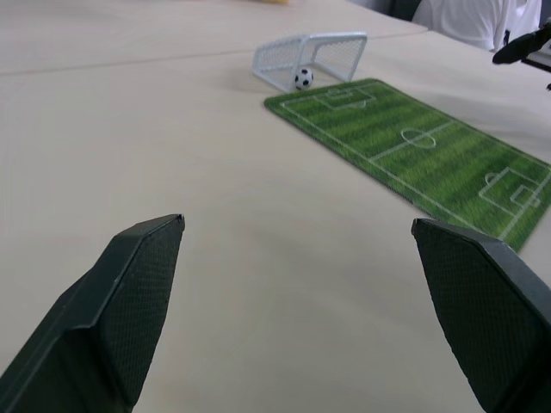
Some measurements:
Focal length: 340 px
[request] How far is point (482, 196) from me, looking through this camera? Tell me briefly.
[reply] The z-distance from the camera to point (482, 196) is 255 mm.
[request] Compared with point (287, 40), is point (519, 233) closer to the camera? (yes/no)
[reply] Yes
[request] From this vantage point, how far off is point (492, 279)? Tell me briefly.
[reply] From the lens, point (492, 279) is about 66 mm away.
